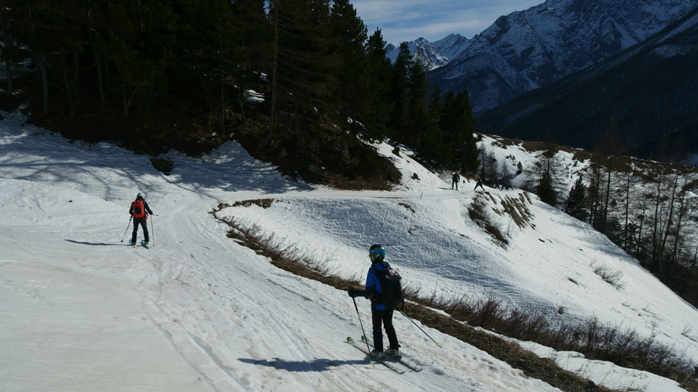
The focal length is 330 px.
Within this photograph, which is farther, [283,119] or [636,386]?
[283,119]

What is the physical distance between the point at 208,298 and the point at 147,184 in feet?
50.7

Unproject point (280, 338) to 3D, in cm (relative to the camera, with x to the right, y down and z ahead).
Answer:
(-116, 243, 570)

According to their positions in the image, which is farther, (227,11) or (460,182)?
(460,182)

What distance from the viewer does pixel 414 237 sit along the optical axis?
65.8 ft

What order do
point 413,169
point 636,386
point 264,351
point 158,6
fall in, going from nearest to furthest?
point 264,351, point 636,386, point 158,6, point 413,169

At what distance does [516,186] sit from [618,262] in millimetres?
45077

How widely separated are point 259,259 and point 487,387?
25.8 feet

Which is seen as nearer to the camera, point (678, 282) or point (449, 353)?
point (449, 353)

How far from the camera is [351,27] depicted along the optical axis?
84.6ft

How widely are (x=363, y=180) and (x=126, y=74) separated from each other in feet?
57.6

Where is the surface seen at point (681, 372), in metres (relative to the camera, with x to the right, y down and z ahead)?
(8.18, 4.33, 8.23)

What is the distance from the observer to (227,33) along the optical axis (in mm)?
23891

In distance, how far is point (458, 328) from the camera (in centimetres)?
740

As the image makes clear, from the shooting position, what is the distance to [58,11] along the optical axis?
786 inches

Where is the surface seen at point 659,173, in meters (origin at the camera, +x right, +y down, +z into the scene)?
(37.96, -2.77, 40.88)

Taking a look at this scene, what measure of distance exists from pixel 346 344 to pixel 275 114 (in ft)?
80.1

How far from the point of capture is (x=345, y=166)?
28.0 metres

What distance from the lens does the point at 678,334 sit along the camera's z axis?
1789 centimetres

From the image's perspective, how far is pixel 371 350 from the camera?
5945 mm

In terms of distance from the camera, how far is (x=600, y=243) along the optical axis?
1281 inches

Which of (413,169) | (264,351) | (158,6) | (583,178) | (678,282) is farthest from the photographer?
(583,178)

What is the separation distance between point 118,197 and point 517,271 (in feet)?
72.0
